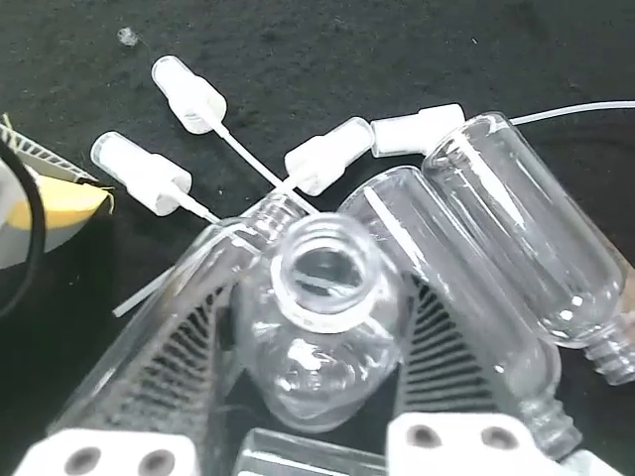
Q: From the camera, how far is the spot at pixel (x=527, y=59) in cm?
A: about 24.8 cm
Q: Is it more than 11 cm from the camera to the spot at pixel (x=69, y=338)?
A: yes
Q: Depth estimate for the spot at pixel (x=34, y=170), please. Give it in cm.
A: about 16.5 cm
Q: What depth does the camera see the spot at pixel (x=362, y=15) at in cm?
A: about 26.0 cm
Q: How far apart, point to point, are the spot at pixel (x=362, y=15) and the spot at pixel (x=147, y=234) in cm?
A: about 17.3 cm
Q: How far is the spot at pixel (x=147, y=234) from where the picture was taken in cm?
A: about 19.9 cm
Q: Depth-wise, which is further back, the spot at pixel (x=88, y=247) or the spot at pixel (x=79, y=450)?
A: the spot at pixel (x=88, y=247)
